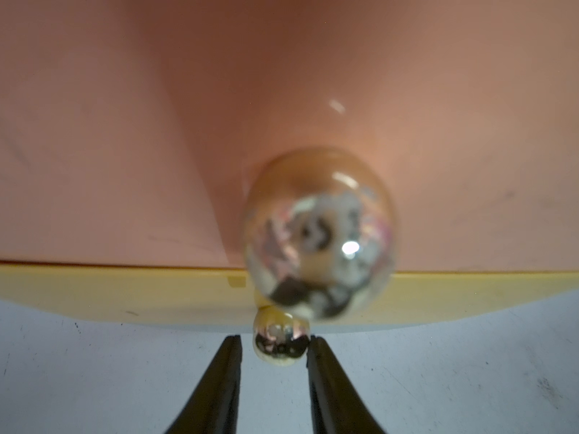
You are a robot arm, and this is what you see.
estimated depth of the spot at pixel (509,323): 10.1 inches
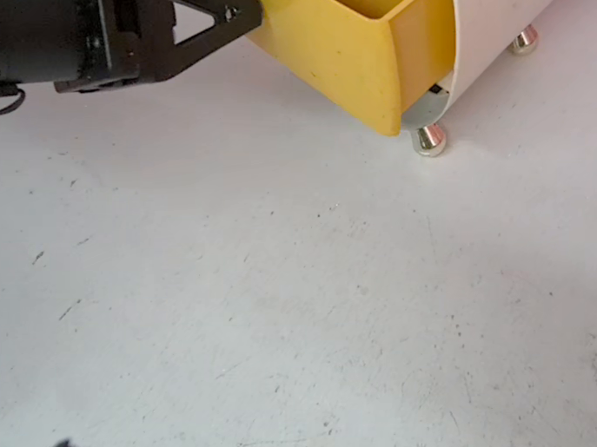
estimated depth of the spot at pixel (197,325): 16.7 inches
